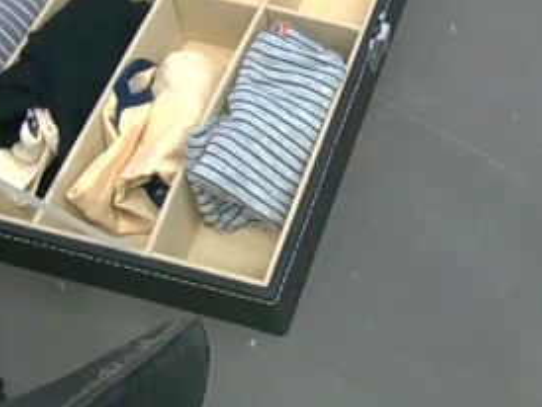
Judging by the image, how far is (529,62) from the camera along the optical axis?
465 millimetres

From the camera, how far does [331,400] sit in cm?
37.8

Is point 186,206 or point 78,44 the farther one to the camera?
point 78,44

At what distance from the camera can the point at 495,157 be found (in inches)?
17.09

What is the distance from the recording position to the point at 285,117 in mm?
399

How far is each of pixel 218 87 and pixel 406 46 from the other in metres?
0.132

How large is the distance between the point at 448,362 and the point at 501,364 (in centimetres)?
2.7

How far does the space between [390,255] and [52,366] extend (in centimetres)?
17.9

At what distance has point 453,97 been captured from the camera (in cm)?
45.8

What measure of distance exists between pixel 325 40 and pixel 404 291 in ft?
0.496

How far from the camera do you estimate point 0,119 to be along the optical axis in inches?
16.93

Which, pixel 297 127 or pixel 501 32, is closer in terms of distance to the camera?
pixel 297 127

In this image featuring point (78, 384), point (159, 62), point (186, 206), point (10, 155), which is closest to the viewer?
point (78, 384)

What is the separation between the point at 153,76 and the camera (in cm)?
44.7

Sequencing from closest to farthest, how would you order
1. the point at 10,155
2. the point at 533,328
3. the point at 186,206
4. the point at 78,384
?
1. the point at 78,384
2. the point at 533,328
3. the point at 186,206
4. the point at 10,155

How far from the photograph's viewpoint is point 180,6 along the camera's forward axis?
0.472 m

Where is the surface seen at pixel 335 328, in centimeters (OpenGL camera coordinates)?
(3.3, -6.5, -39.6)

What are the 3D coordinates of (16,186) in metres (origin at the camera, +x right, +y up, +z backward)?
(-0.127, 0.008, -0.424)

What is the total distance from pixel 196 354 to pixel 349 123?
288mm

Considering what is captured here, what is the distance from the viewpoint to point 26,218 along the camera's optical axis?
0.430 metres

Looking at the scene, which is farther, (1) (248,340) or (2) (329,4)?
(2) (329,4)

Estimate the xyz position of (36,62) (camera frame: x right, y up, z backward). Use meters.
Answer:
(-0.119, 0.073, -0.433)

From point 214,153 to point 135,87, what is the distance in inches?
2.88
